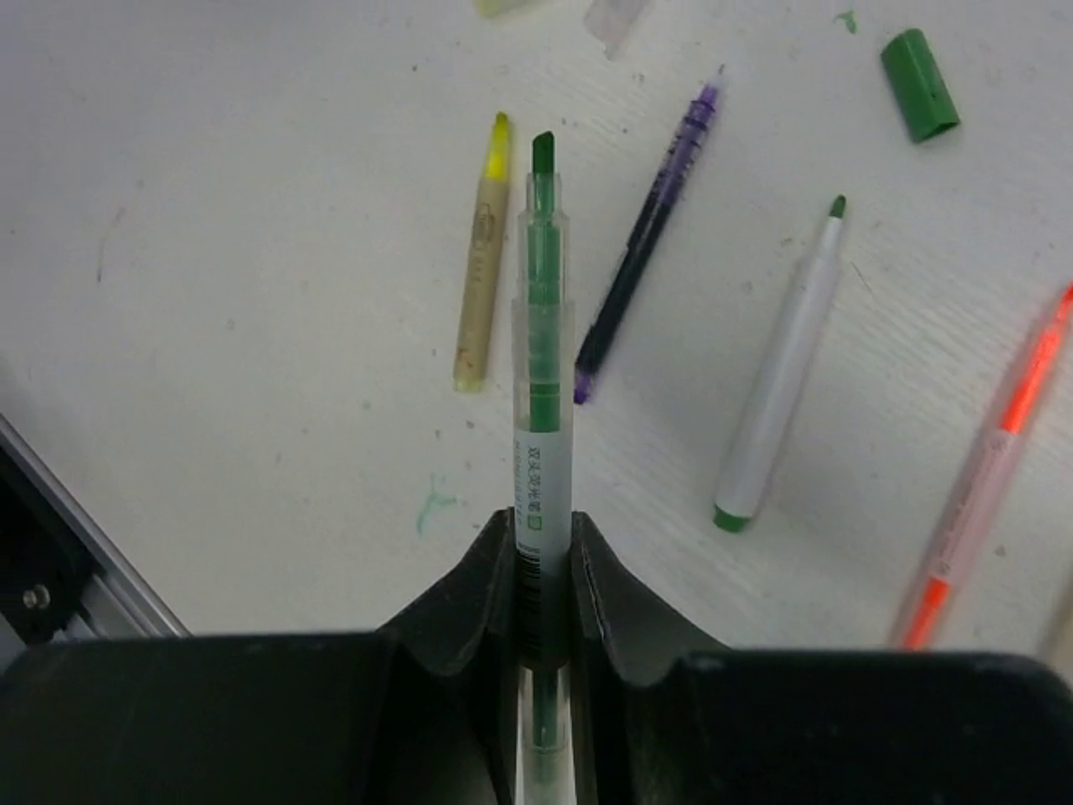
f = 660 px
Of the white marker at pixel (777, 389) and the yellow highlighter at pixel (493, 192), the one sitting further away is the yellow highlighter.
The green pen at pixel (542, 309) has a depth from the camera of 12 centimetres.
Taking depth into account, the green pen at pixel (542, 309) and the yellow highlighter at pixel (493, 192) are 14 centimetres apart.
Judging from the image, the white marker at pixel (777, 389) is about 11 centimetres long.
